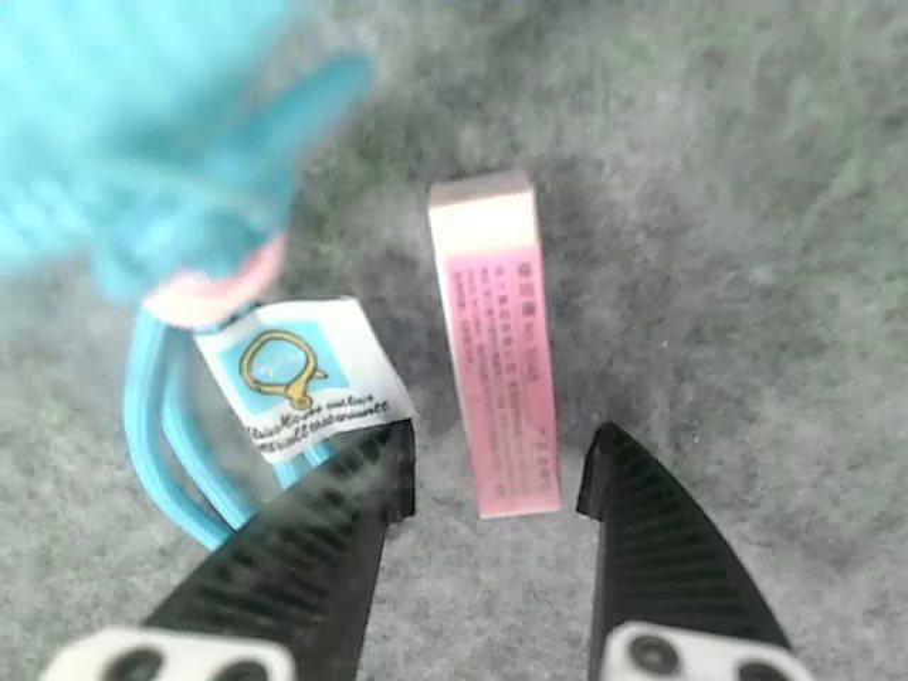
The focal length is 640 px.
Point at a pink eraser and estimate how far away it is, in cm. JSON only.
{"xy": [497, 378], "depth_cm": 10.8}
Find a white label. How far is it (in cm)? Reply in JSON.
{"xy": [301, 378], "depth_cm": 11.4}
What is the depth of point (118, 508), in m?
0.138
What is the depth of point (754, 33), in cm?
9.6
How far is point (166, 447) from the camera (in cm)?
13.1
